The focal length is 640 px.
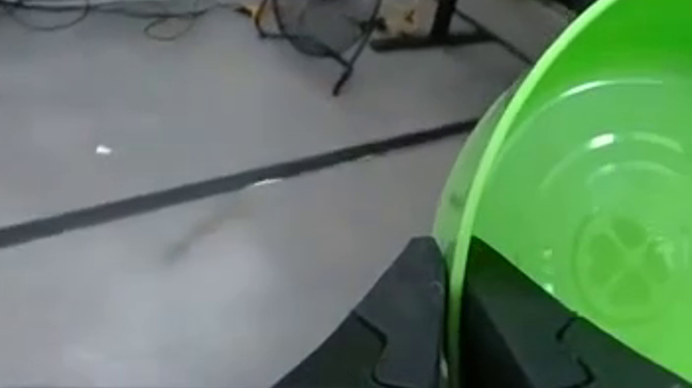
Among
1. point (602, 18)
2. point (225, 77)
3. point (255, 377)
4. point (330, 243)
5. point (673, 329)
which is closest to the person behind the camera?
point (602, 18)

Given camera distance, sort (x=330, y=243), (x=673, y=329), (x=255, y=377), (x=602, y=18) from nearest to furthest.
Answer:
(x=602, y=18)
(x=673, y=329)
(x=255, y=377)
(x=330, y=243)

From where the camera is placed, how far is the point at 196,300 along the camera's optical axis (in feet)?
5.249

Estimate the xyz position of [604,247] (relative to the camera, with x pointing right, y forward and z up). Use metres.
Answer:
(0.058, 0.141, -0.012)

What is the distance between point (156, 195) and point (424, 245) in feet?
6.048

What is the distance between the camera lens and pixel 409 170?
7.168ft

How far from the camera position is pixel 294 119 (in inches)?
90.50

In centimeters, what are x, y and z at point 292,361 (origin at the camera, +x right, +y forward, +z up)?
(-12.1, 151.2, -38.6)

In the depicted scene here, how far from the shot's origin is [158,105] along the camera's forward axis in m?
2.200

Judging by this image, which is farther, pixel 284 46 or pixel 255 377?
pixel 284 46

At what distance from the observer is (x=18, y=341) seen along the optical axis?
1434mm

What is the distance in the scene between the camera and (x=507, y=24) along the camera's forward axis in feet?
10.850

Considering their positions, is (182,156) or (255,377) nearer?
(255,377)

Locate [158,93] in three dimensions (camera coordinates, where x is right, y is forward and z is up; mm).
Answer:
(-651, 2253, 354)

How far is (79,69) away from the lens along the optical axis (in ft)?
7.485

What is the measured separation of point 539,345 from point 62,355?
1533mm

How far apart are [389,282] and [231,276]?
1630 mm

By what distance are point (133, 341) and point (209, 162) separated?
694 millimetres

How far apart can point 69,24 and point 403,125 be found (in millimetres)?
1358

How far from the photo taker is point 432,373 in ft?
0.207

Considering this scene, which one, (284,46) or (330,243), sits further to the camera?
(284,46)

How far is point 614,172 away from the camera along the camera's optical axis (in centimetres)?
14.0

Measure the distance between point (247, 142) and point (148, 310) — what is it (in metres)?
0.750
